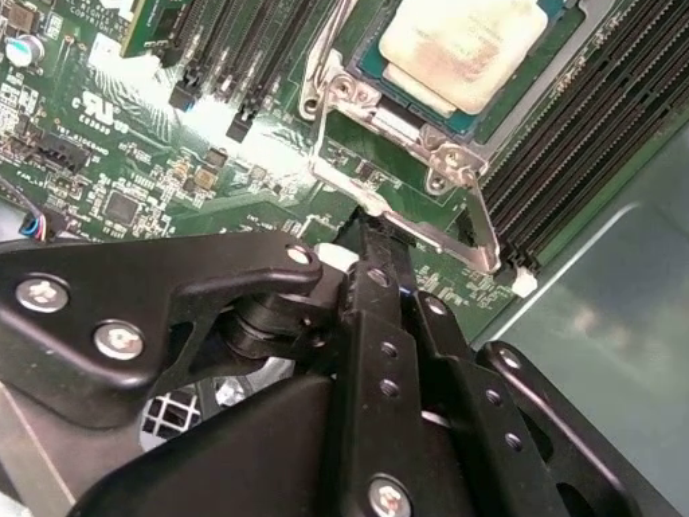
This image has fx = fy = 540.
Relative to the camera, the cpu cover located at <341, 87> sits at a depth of 18.1cm.
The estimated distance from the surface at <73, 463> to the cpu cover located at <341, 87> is 14.7cm.
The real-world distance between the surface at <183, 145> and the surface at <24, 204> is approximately 6.1cm.
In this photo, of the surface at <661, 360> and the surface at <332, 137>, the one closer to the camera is the surface at <661, 360>.
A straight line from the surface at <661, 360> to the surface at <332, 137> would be 13.1cm long.
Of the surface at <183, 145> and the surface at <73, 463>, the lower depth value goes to the surface at <73, 463>.
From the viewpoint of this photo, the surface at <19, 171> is 20.1cm away.
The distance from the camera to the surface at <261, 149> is 19.8cm.
